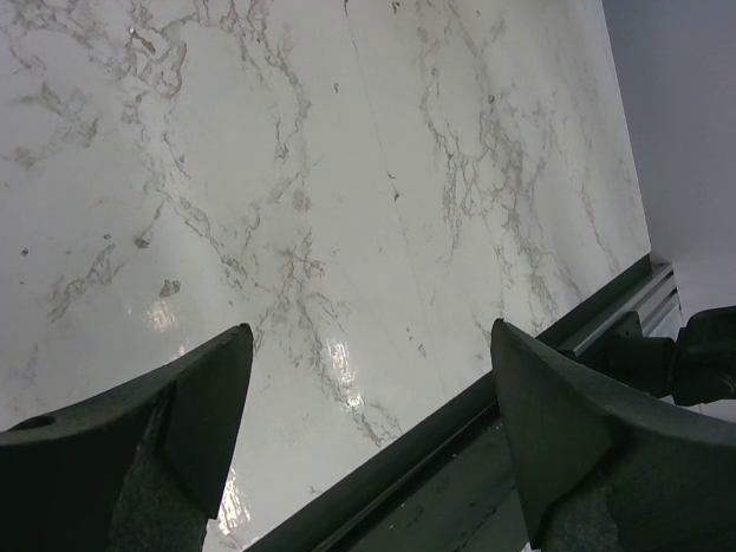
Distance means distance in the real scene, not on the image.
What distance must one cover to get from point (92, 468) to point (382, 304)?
25.4cm

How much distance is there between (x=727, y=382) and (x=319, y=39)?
451mm

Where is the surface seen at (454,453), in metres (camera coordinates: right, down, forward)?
(0.066, 0.135, 0.350)

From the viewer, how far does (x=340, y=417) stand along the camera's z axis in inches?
11.19

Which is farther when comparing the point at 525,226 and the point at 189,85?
the point at 525,226

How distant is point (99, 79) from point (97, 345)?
121mm

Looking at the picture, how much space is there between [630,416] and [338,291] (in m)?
0.228

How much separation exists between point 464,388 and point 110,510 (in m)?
0.321

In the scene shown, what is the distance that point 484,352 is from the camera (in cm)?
38.7

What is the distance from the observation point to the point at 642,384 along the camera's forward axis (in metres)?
0.482

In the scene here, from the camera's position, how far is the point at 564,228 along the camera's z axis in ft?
1.644

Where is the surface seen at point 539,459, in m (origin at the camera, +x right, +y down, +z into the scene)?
(0.039, 0.041, 0.103)

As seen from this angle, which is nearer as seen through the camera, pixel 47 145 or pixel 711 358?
pixel 47 145

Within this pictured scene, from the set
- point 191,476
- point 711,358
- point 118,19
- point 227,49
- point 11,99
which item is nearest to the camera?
point 191,476

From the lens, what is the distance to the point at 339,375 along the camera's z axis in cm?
28.6

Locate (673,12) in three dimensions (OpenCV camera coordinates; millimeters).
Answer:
(426, -367, 631)

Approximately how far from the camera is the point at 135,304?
0.214 meters

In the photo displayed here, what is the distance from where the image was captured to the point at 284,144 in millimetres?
275

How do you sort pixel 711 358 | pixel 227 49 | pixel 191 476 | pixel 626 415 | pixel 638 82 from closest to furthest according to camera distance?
1. pixel 626 415
2. pixel 191 476
3. pixel 227 49
4. pixel 711 358
5. pixel 638 82

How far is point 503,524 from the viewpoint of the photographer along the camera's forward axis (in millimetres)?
371

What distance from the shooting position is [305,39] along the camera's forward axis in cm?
29.3

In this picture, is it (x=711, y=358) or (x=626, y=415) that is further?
(x=711, y=358)

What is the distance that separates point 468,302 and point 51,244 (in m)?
0.285
